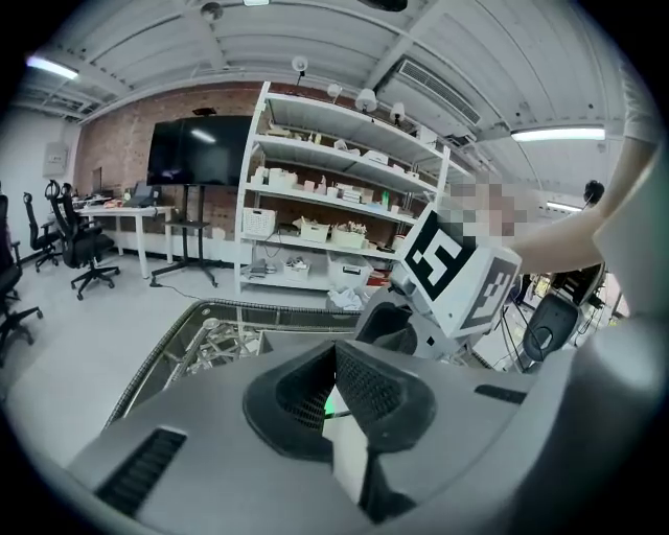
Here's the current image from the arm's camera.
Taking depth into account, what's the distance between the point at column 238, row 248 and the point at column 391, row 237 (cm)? 192.6cm
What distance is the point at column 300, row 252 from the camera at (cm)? 192.5cm
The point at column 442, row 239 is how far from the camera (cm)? 9.4cm
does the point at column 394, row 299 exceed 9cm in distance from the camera yes
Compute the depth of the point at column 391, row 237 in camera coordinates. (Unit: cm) 218.7cm
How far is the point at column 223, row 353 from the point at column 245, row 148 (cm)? 165.0cm
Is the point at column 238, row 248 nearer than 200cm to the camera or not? yes
